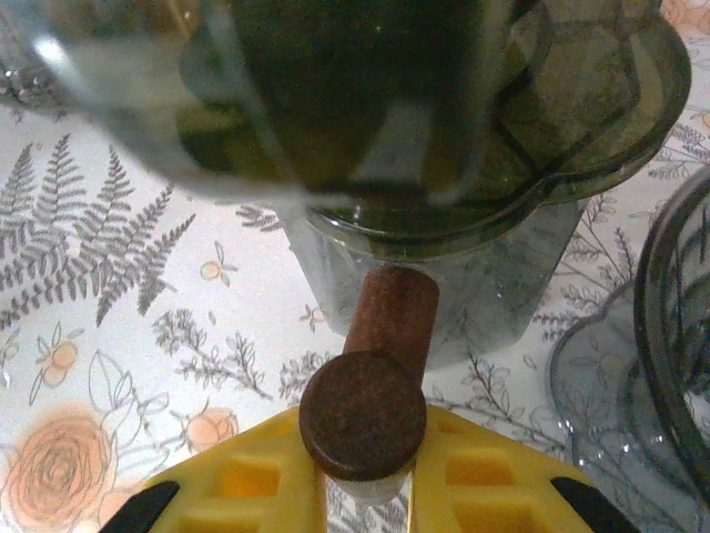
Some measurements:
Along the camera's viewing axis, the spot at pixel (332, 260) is 102 mm out.
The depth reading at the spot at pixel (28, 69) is 202 mm.
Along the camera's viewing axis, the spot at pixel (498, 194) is 69 mm out.
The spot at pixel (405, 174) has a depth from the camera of 69 mm.
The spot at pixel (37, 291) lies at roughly 189 mm from the camera.
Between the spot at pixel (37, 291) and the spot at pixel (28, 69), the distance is 105 mm.
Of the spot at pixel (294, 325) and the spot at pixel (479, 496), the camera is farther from the spot at pixel (294, 325).
